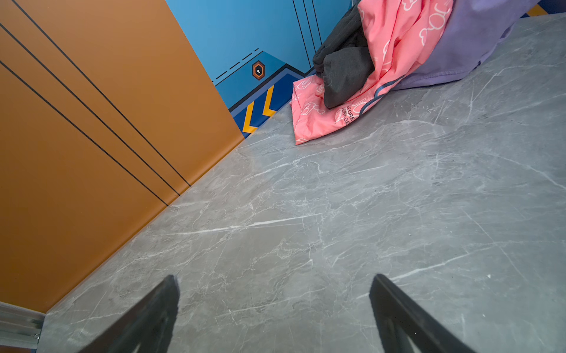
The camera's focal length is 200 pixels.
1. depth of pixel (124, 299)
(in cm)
35.0 centimeters
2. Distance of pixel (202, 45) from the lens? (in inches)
18.1 inches
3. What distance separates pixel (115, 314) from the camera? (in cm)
33.7 centimeters
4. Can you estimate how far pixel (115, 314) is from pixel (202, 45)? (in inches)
20.8 inches
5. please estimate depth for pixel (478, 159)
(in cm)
26.7 centimeters
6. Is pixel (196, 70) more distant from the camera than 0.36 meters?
yes
